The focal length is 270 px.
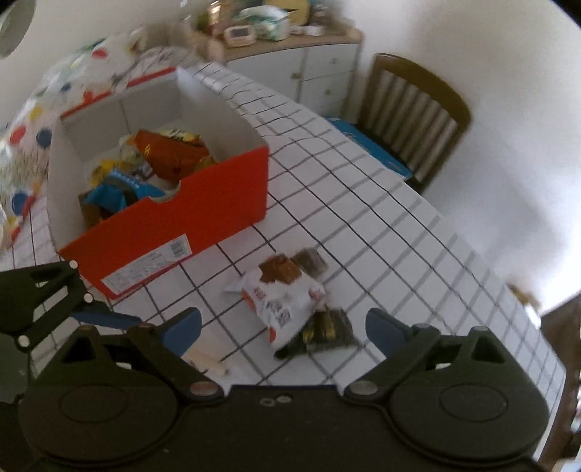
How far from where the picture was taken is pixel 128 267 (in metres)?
0.224

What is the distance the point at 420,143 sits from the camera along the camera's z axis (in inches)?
32.02

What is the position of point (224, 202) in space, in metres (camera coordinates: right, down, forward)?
(-0.057, -0.042, 0.248)

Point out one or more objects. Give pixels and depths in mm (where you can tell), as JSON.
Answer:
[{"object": "cluttered white sideboard", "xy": [301, 61], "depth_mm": 685}, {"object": "white-and-orange snack packet", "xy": [283, 294], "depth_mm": 222}, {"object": "blue cushion", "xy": [367, 145]}, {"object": "red box", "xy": [174, 225], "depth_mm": 227}, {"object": "wooden chair", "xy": [414, 108], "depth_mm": 781}, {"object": "polka-dot cloth", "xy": [21, 145]}]

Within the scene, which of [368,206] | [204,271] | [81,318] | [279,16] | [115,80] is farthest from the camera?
[279,16]

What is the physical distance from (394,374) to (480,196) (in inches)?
40.26

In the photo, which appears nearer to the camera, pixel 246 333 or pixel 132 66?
pixel 246 333

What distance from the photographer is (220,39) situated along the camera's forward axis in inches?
21.62

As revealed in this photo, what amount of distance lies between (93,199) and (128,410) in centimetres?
25.0

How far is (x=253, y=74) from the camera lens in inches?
24.35

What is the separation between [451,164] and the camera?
82.2 cm

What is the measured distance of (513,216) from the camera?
70.6 centimetres

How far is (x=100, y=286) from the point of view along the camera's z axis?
0.214 metres

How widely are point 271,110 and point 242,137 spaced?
21.6 cm

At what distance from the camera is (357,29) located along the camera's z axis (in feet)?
2.438

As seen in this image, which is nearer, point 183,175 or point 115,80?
point 183,175

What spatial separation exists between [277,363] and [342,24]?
1.066m

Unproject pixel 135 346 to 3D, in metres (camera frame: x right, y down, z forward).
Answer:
(-0.046, 0.031, 0.071)
